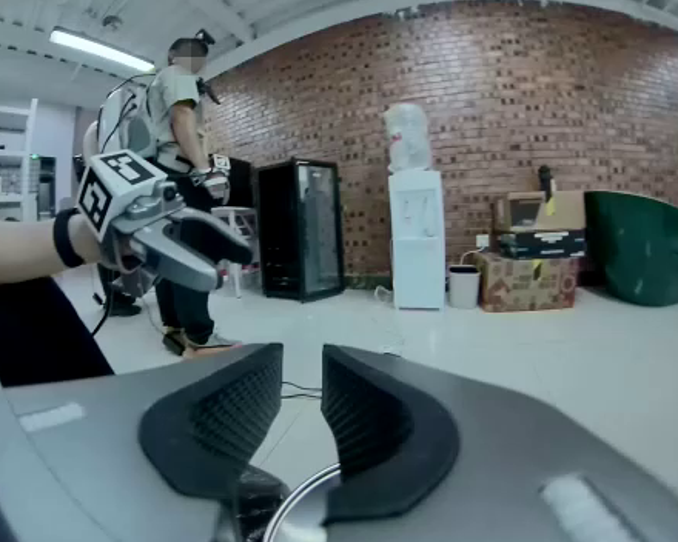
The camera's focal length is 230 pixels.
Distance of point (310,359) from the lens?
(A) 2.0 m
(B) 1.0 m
(B) 1.0 m

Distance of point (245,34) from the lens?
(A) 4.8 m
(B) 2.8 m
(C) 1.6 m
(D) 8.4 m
(C) 1.6 m

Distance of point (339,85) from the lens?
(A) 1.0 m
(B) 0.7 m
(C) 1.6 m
(C) 1.6 m

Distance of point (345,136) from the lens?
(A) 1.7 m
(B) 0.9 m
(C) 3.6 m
(A) 1.7 m

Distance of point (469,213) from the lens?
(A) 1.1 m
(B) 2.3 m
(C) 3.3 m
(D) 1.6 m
(D) 1.6 m

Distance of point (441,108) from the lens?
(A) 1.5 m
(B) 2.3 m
(A) 1.5 m

